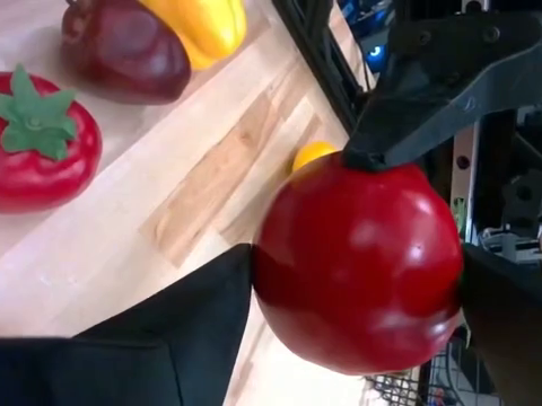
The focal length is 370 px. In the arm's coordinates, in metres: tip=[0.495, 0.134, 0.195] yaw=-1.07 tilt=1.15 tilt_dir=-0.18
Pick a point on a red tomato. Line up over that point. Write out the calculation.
Red tomato: at (358, 258)
Spot straight below the gripper: (68, 314)
Error right in the image ≈ -0.020 m, after correcting for the viewing angle (in raw pixels, the point is right of the landing spot)
Error up in the image ≈ -0.005 m, after correcting for the viewing angle (in raw pixels, the point is above the landing spot)
Image right, in the arm's axes = (cos(yaw), sin(yaw)) = (cos(-1.07), sin(-1.07)) = (0.480, -0.877)
Image up, in the arm's axes = (-sin(yaw), cos(yaw)) = (0.877, 0.480)
Move = error right × image right + error up × image up = -0.020 × (0.480, -0.877) + (-0.005) × (0.877, 0.480) = (-0.014, 0.015) m
New position = tip + move = (0.495, 0.134) + (-0.014, 0.015) = (0.481, 0.149) m
Length of the move = √((-0.014)² + 0.015²) = 0.021 m
Lined up before moving (within 0.02 m)? 0.021 ≥ 0.02, so no
